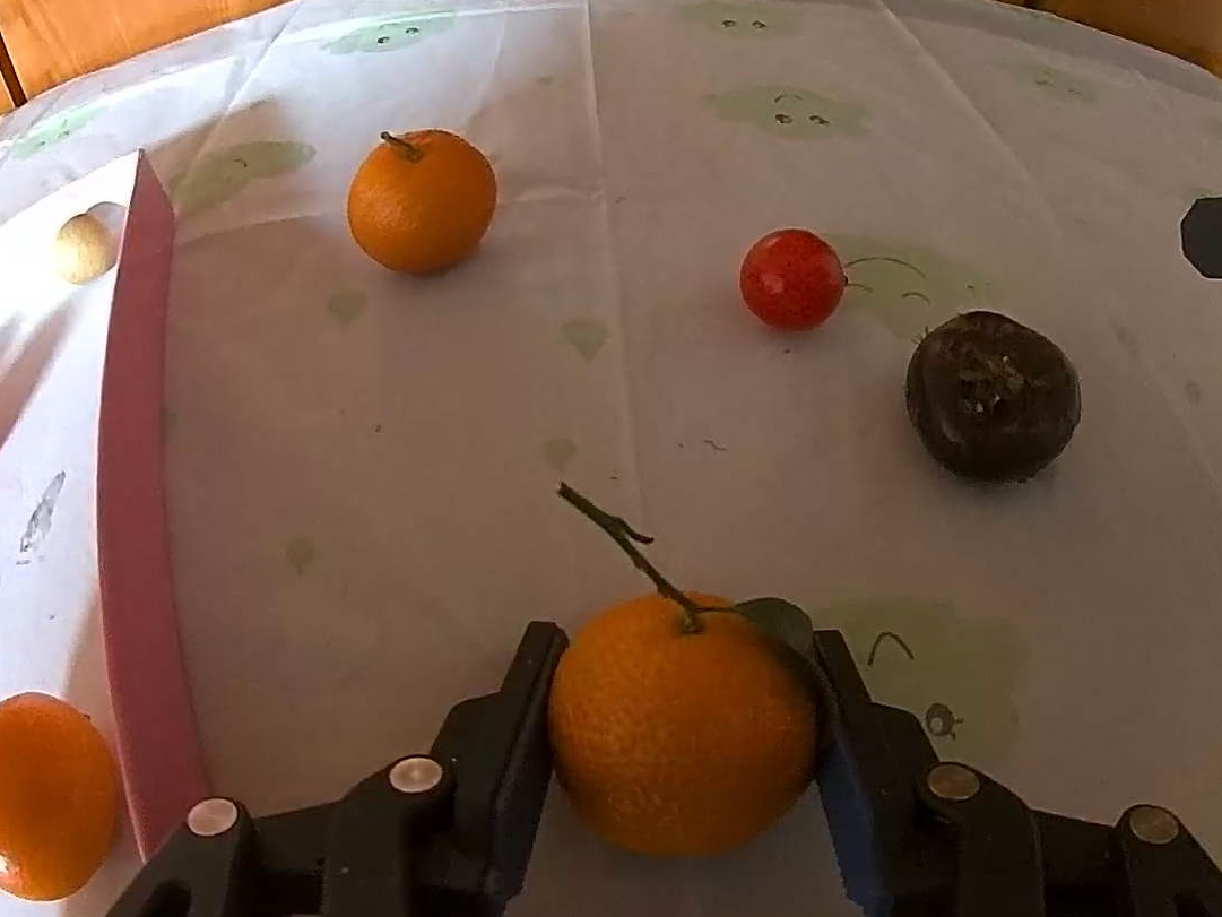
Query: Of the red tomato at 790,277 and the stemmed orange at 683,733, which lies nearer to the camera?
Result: Should be the stemmed orange.
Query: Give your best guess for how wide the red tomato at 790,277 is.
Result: Around 2.6 centimeters, I'd say.
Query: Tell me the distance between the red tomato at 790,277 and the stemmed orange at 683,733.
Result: They're about 11.4 centimeters apart.
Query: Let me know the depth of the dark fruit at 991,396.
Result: 14.1 centimeters from the camera.
